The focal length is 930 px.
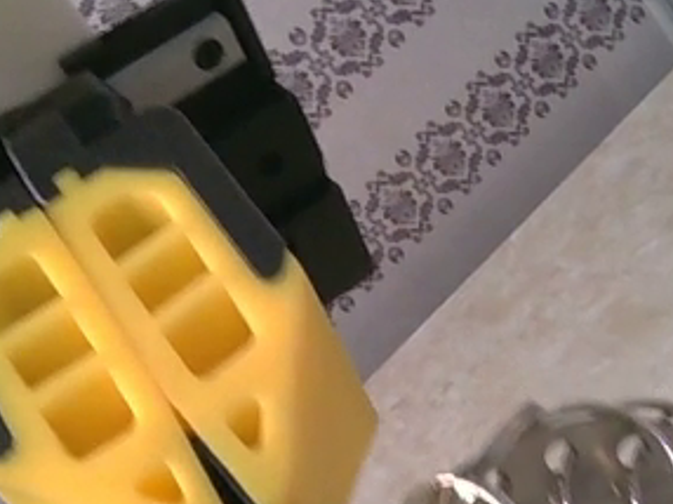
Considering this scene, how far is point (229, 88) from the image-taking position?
0.179 meters

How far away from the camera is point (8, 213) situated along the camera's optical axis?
13.9 centimetres

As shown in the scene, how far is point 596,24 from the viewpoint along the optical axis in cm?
82.1

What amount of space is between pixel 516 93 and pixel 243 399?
73.1cm

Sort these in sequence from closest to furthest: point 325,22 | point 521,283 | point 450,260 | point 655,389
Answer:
1. point 655,389
2. point 521,283
3. point 325,22
4. point 450,260

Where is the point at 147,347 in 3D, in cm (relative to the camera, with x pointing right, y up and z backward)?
(-2.5, -1.3, -12.3)

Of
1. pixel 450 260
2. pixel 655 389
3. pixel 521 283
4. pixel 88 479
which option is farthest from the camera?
pixel 450 260

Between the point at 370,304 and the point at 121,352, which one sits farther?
the point at 370,304

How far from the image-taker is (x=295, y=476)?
11.3 cm

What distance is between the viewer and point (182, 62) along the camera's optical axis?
0.173m

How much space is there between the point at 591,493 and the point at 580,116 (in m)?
0.442

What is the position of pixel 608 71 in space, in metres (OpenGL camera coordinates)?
(0.238, 0.156, -0.831)

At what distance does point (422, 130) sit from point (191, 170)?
66.9 cm

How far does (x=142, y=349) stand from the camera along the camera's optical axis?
12.3cm

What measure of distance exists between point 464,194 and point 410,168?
0.055m

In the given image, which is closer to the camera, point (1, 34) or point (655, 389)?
point (1, 34)

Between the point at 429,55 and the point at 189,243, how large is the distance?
0.682 metres

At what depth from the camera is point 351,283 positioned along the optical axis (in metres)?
0.200

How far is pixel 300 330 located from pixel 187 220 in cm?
2.5

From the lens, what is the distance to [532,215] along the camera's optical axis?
0.768 m

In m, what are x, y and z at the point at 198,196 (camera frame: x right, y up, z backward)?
(-0.020, 0.008, -0.136)

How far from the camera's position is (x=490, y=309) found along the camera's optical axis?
698mm

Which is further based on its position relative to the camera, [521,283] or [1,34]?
[521,283]
